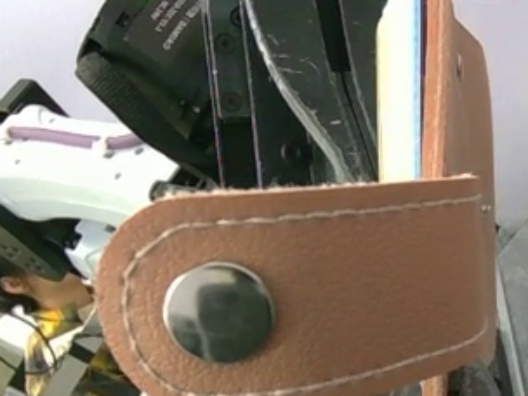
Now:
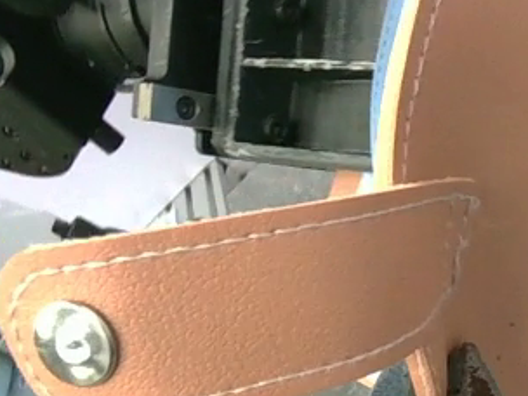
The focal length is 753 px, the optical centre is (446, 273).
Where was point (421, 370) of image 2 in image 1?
moved
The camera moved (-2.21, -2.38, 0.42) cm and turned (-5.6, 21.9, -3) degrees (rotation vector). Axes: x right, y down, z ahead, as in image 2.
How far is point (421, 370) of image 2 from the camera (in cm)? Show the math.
In image 1: it moved, so can't triangulate
Estimated depth ≈ 10.8 cm
